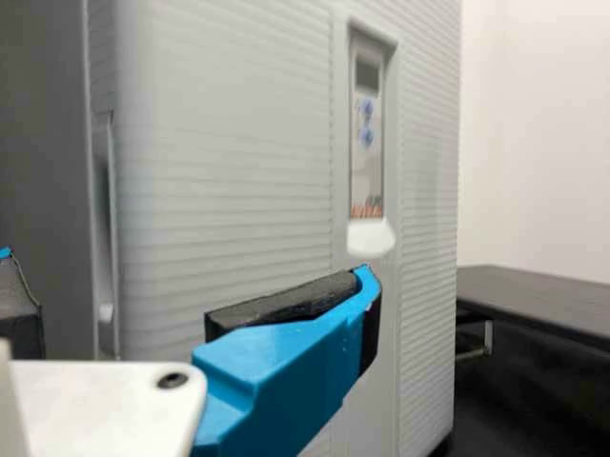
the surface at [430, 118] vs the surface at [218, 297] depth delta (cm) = 14.1
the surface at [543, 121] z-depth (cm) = 84.7
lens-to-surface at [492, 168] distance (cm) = 87.1
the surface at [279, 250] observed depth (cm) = 22.6
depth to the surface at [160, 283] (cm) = 18.2
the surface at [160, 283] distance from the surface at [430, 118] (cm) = 25.2
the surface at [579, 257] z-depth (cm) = 82.6
